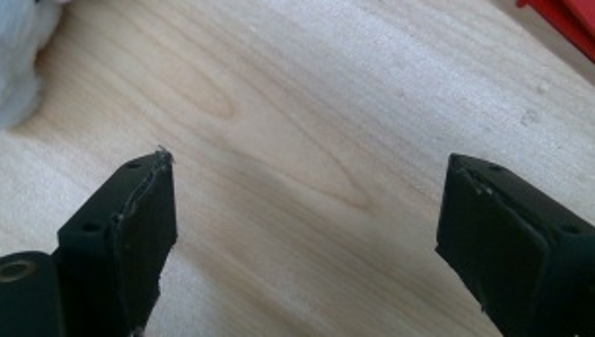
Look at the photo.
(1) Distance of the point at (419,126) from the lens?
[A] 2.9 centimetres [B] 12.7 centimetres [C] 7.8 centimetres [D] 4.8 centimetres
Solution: B
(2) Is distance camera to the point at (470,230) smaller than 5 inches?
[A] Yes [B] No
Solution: A
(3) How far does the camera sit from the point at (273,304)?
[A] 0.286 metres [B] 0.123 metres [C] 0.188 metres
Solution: B
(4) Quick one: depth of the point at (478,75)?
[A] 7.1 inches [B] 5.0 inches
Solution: B
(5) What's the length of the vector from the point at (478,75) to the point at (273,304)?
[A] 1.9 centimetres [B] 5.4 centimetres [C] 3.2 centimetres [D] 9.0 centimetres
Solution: D
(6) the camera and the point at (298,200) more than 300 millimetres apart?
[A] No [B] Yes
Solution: A
